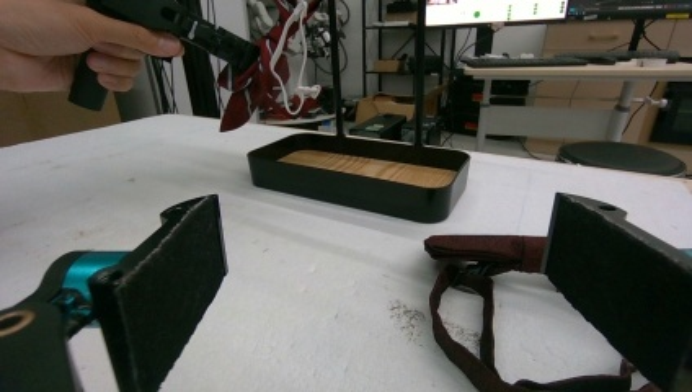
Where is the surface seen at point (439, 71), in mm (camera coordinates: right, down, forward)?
(729, -965, 2750)

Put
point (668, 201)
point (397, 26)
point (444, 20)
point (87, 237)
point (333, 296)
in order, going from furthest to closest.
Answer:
point (397, 26) > point (444, 20) > point (668, 201) > point (87, 237) > point (333, 296)

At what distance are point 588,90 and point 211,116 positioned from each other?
199.4cm

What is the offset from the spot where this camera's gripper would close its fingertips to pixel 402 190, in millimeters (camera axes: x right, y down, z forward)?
(34, -10, 156)

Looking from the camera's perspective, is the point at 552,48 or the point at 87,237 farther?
the point at 552,48

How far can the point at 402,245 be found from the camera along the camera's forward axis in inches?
9.63

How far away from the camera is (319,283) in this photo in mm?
211

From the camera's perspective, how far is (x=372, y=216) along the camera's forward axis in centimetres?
28.6

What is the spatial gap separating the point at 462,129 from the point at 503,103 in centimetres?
39.9

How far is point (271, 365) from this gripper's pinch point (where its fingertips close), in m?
0.094

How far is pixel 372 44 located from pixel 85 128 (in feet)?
7.515

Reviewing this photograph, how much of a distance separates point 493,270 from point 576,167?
0.801 feet

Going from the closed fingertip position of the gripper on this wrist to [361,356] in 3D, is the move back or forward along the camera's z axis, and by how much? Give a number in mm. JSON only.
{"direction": "forward", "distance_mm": 49}

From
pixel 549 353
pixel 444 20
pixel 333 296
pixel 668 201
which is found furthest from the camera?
pixel 444 20

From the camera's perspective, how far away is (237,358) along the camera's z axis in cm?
16.3

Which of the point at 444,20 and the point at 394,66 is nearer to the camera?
the point at 444,20

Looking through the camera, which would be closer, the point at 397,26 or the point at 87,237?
the point at 87,237

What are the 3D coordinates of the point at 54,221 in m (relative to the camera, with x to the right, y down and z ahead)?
(-0.242, 0.022, 0.292)

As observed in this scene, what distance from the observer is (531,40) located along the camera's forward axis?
8.488ft

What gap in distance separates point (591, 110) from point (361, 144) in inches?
66.13

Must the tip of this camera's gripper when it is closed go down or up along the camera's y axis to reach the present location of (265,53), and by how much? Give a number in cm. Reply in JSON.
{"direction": "up", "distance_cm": 13.0}

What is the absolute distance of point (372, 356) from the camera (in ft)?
0.530

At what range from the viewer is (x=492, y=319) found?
0.562ft

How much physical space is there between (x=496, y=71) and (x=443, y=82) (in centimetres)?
150.7

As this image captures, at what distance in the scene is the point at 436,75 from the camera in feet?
9.143

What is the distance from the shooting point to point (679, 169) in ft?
3.117

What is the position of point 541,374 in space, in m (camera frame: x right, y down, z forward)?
(0.083, 0.077, 0.150)
